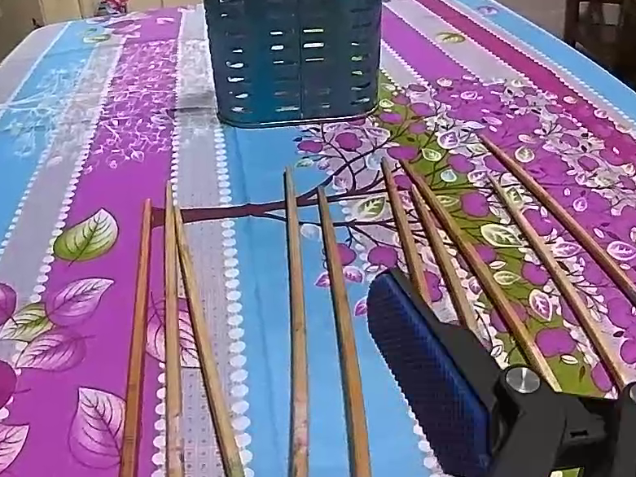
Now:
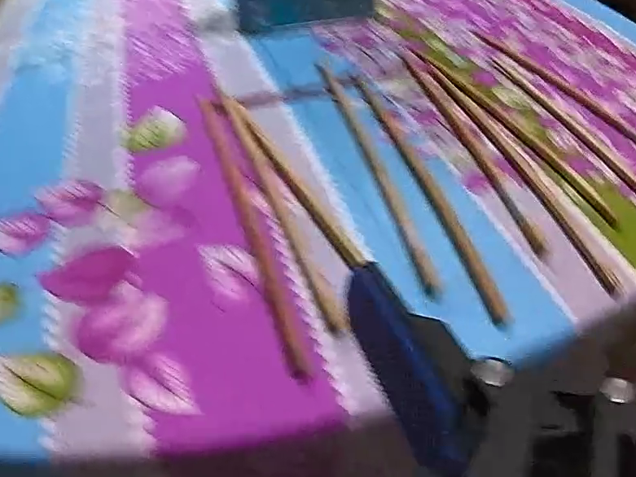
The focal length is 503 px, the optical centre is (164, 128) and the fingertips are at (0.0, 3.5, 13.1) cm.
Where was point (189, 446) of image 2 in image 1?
out of view
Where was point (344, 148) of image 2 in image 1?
[272, 288]
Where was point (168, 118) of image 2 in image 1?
[106, 222]
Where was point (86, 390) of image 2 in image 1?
out of view
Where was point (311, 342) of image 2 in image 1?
out of view
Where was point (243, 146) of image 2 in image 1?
[164, 271]
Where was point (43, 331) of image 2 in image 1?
out of view
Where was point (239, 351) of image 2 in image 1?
out of view
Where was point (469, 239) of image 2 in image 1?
[365, 436]
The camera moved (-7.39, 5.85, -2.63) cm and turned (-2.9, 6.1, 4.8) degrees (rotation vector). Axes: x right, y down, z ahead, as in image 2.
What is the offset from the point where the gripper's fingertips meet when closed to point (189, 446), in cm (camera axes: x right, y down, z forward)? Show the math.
Same point in image 1: out of view, so can't triangulate
Estimated depth ≈ 16.1 cm
Right of the camera ≈ 0.9 cm
Down from the camera ≈ 11.9 cm
From the fingertips = (right, down, depth) - fingertips = (0.9, 11.9, 16.1) - (0.0, 3.5, 13.1) = (0.9, 8.4, 3.0) cm
Would the fingertips close on that exact spot? no
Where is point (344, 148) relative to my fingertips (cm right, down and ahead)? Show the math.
Same point in image 1: (272, 288)
Lens distortion: small
With the camera's turn undone = (272, 288) rotated by (2.9, -6.1, -4.8) degrees = (227, 251)
Disparity in x = 227 - 344 = -117 px
Pixels from centre = 227 - 164 = 63 px
Depth = (focal length * move right - pixels from centre * move ahead) / disparity = (503 * (-7.39) - 63 * (-2.63)) / (-117) = (-3717.17 - (-165.69)) / (-117) = -3551.48 / (-117) = 30.4 cm
Right of the camera ≈ 11.4 cm
Down from the camera ≈ 1.3 cm
From the fingertips = (right, down, depth) - fingertips = (11.4, 1.3, 30.4) - (0.0, 3.5, 13.1) = (11.4, -2.2, 17.3) cm
Would the fingertips close on that exact spot? no
